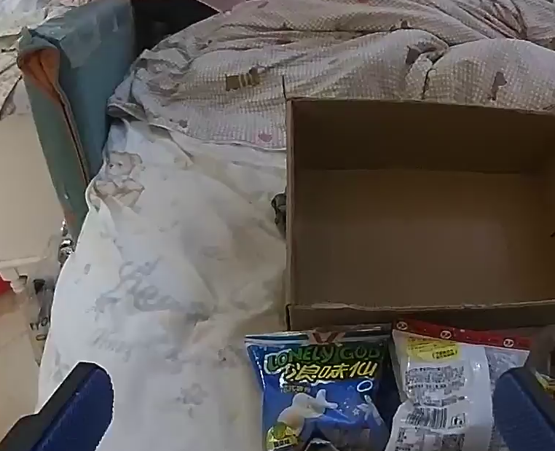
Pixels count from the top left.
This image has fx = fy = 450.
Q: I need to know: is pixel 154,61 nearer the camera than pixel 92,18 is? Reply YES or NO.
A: NO.
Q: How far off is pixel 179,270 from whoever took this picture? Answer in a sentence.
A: Pixel 179,270 appears at a camera distance of 43.9 cm.
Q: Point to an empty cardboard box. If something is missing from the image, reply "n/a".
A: 444,217
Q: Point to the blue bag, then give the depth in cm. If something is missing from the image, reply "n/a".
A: 320,398, 27.2 cm
